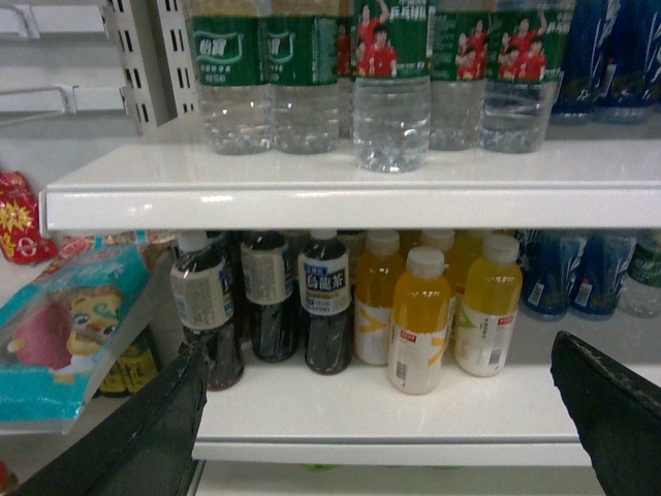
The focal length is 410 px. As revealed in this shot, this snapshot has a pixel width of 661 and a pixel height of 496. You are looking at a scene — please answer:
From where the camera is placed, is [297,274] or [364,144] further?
[297,274]

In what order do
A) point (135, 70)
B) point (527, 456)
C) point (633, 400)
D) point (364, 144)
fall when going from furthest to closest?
point (135, 70), point (527, 456), point (364, 144), point (633, 400)

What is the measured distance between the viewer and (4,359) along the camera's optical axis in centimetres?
44.6

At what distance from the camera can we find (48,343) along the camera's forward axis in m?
0.465

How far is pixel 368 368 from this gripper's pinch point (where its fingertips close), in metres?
0.481

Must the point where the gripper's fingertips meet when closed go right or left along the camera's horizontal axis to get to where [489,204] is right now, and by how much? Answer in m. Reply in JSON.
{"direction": "right", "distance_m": 0.107}

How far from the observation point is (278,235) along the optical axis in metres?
0.513

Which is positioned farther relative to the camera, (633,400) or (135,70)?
(135,70)

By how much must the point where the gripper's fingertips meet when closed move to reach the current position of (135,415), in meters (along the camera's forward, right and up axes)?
(-0.027, -0.046, -0.006)

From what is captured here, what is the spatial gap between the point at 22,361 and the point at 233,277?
241mm

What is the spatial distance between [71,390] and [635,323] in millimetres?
775

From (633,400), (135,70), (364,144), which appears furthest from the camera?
(135,70)

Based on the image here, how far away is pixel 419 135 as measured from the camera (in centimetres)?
33.7

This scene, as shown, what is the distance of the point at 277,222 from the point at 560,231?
18.10 inches

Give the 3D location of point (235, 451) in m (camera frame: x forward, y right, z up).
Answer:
(0.475, -0.118, -0.227)

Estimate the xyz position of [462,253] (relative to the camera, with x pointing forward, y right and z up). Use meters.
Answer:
(0.513, 0.154, 0.002)

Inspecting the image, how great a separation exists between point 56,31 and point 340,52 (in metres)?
0.429

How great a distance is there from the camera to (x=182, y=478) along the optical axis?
89mm

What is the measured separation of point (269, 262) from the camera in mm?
496

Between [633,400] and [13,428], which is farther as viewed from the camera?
[13,428]

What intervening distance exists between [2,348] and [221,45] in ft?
1.342

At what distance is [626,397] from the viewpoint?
0.251 ft

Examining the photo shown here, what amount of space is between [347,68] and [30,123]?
21.32 inches

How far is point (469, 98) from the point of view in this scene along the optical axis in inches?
14.91

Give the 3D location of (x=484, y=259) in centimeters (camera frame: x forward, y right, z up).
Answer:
(48.7, 17.3, -0.6)

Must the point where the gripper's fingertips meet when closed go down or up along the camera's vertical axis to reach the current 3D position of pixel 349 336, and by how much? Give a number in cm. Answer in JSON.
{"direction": "down", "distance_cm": 8.4}

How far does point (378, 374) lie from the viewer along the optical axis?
55.3 centimetres
